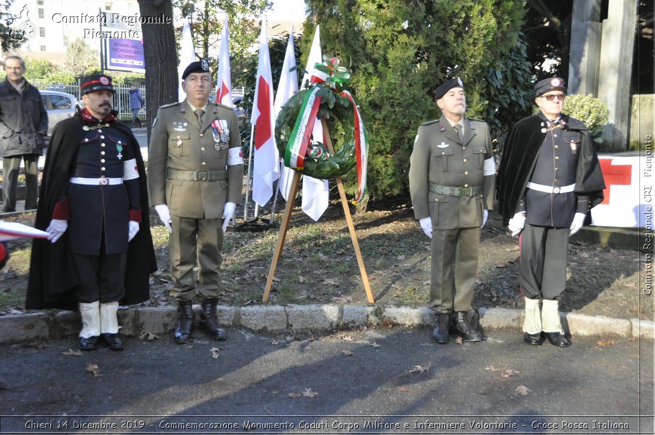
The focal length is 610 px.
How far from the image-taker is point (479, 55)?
7.85 m

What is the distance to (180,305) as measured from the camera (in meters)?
5.12

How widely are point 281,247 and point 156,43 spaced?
12.6 ft

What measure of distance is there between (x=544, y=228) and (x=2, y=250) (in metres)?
4.09

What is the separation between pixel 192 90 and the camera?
4996 mm

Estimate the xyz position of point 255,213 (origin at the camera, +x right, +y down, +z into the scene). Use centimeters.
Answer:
(-104, -6, 878)

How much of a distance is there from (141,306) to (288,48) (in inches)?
173

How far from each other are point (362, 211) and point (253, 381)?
516 centimetres

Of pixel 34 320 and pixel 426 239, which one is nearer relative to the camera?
pixel 34 320

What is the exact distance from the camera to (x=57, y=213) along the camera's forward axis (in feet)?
15.1

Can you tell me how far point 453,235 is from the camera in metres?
5.18

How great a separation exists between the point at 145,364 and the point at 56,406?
821 millimetres

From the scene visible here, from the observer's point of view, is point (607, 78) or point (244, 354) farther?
point (607, 78)

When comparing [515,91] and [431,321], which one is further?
[515,91]

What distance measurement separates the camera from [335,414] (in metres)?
3.84

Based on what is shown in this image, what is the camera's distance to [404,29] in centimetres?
803

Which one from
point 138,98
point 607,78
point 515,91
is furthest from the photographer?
point 138,98

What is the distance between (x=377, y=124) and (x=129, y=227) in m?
4.11

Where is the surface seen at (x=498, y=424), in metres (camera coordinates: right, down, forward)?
(1.05, 1.27, 3.75)

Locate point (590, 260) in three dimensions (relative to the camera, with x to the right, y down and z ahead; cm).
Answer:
(307, 50, 714)

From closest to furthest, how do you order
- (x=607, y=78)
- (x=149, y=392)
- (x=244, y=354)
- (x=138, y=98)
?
(x=149, y=392), (x=244, y=354), (x=607, y=78), (x=138, y=98)

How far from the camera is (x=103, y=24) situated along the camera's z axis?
779 inches

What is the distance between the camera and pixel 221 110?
204 inches
